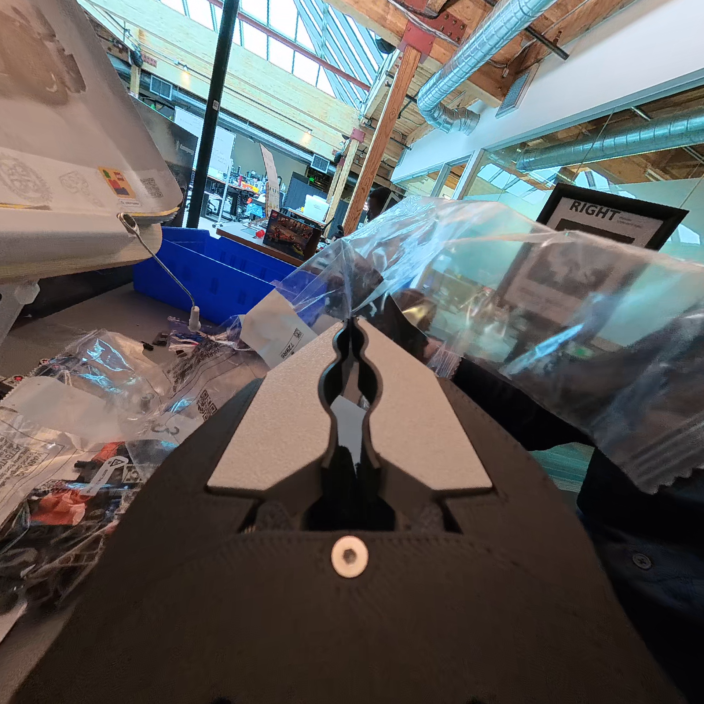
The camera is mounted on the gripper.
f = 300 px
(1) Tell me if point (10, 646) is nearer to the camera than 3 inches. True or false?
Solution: false
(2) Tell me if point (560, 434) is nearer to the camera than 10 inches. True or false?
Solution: false
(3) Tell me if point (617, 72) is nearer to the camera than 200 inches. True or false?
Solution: true
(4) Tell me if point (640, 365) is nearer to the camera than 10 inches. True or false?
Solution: true
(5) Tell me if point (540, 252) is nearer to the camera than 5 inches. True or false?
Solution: false
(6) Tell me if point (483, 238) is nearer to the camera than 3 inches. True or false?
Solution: false
